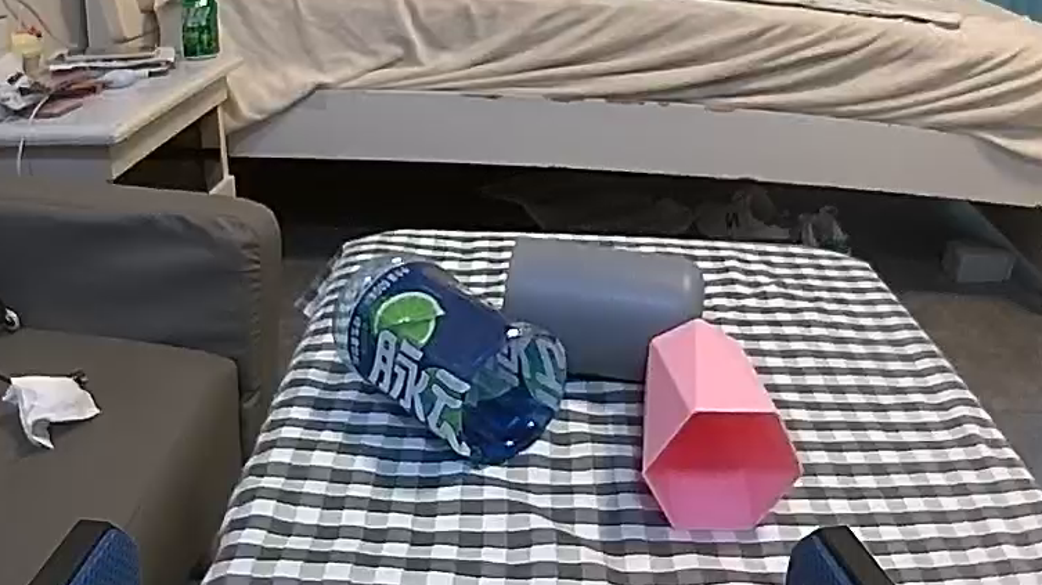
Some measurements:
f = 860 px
1. To pass between the blue bottle @ (451, 367) and the pink cup without going around either, which side of the pink cup should the fingers skim past, right or left?
left
2. If a crop box centered on the blue bottle @ (451, 367) were slid until it was centered on the pink cup, would it slide left or right?
right
